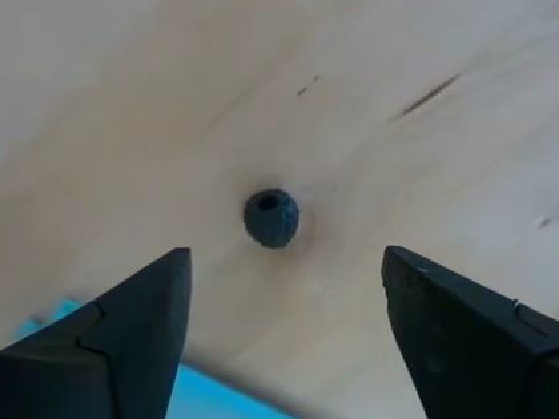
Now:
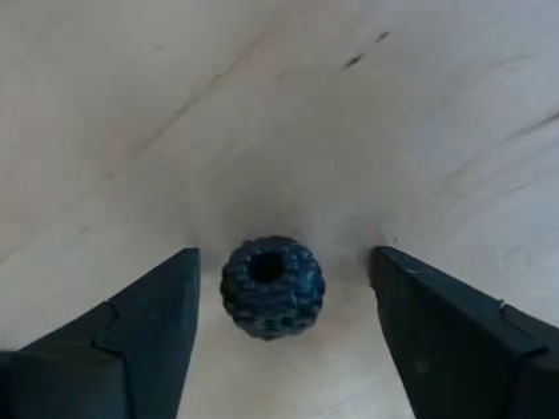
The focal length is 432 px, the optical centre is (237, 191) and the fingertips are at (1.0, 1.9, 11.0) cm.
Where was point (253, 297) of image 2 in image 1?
[261, 219]
